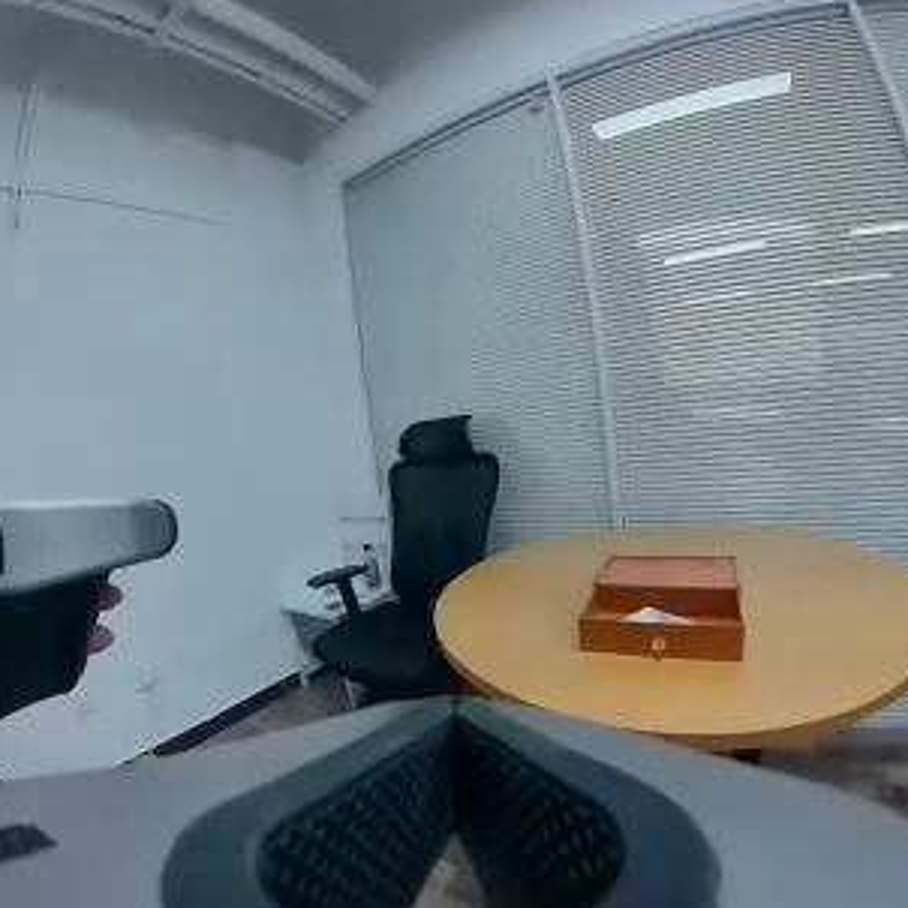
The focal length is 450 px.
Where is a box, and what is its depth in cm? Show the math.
Location: (696, 590)
Edge pixels: (587, 608), (741, 608)
Apparent span = 741 - 587 = 154 px
Actual span ~ 25.9 cm
Depth = focal length * actual span / apparent span = 450 * 25.9 / 154 = 75.7 cm
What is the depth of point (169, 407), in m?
1.571
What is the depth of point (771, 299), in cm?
119.6
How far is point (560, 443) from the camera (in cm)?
165.2
